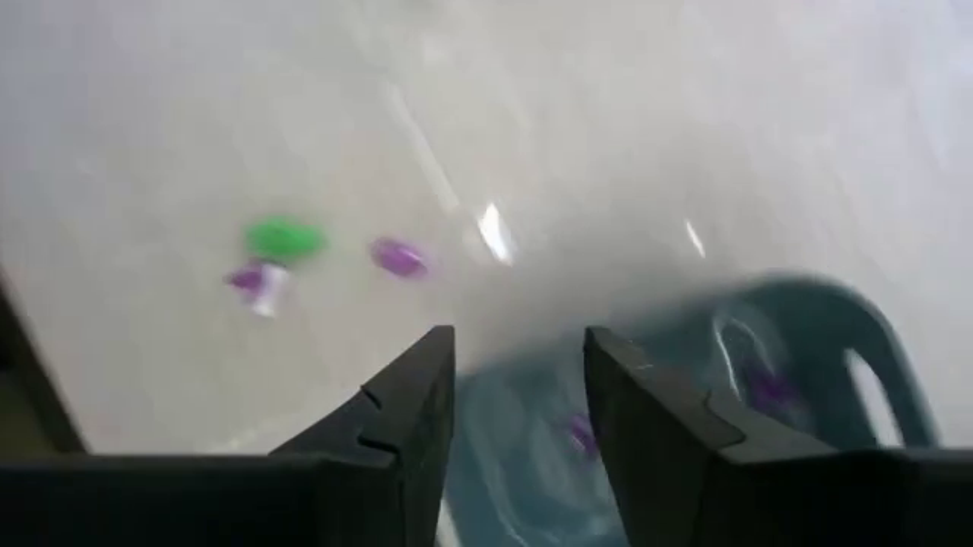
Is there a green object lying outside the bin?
Yes, there is.
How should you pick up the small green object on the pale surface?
Close your jaws gently around its sides and lift it straight up.
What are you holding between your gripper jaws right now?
Nothing, the jaws look empty.
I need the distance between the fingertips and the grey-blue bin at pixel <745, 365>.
125 mm
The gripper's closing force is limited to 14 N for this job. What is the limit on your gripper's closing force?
14 N
